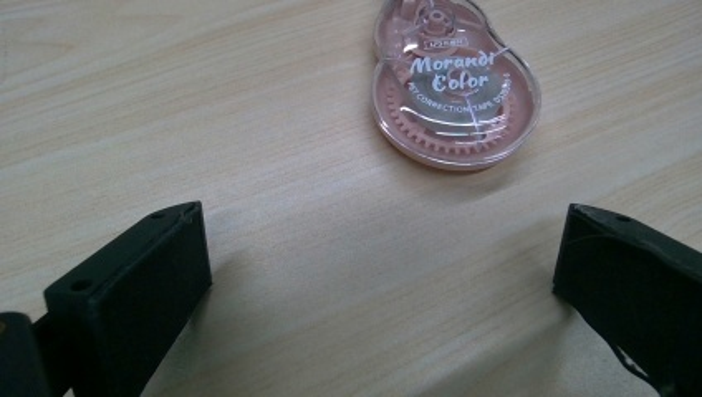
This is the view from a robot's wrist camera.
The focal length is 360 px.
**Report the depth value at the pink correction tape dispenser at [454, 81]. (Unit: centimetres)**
10.4cm

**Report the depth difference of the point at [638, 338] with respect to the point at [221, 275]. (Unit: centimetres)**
-3.0cm

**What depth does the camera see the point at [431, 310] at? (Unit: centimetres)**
9.2cm

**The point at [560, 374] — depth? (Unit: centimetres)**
8.6cm

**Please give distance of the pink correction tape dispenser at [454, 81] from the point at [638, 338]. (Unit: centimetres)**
7.5cm

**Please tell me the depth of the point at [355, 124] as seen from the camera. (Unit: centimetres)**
11.9cm

